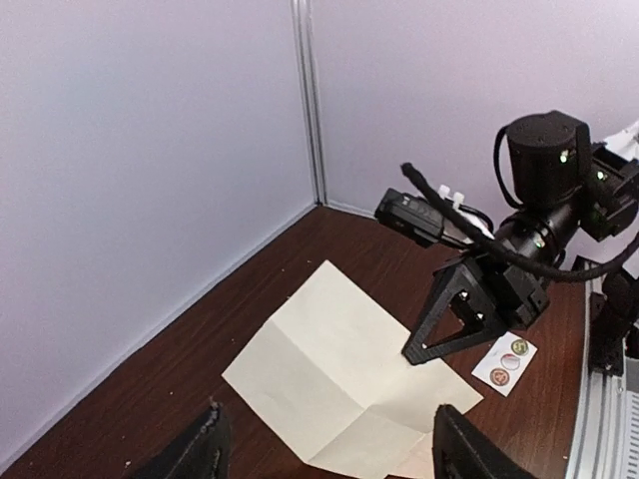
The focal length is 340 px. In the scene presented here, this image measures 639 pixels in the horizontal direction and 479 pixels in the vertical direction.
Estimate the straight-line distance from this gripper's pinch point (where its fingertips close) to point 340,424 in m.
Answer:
0.154

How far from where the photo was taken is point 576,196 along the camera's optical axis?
0.776ft

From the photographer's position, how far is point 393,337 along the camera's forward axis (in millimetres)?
249

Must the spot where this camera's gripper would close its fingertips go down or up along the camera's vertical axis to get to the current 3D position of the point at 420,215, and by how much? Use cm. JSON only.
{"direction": "up", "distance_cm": 7.9}

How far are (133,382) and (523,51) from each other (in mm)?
928

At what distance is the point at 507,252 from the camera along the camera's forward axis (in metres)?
0.206

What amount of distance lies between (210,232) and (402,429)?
21.96 inches

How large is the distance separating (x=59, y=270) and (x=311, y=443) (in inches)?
18.39

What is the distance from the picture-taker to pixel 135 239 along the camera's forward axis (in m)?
0.530

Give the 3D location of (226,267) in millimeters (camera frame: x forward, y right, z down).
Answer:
(725, -228, 41)

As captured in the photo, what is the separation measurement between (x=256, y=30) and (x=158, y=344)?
67.5 centimetres

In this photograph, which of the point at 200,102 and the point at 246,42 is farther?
the point at 246,42

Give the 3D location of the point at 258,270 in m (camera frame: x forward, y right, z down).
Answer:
(0.709, -0.151, 0.046)

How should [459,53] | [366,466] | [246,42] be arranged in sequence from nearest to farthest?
1. [366,466]
2. [459,53]
3. [246,42]

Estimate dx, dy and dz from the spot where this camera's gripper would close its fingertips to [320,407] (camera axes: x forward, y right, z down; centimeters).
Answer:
(14.1, -0.7, 6.6)

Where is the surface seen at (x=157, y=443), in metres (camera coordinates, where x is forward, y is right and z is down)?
(0.392, -0.250, 0.284)

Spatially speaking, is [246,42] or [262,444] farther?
[246,42]

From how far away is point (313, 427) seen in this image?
232 mm

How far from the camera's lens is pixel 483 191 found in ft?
2.256

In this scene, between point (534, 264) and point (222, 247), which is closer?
point (534, 264)

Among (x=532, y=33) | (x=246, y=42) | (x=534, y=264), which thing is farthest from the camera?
(x=246, y=42)

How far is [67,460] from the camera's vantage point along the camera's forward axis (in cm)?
34.8

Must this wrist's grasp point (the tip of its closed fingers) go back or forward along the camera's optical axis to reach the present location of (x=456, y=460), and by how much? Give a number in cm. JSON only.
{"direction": "back", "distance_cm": 2.1}

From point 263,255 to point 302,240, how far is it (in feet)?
0.323

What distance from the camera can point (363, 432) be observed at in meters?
0.235

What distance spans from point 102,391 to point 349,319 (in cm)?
50.4

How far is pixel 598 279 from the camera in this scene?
0.569 meters
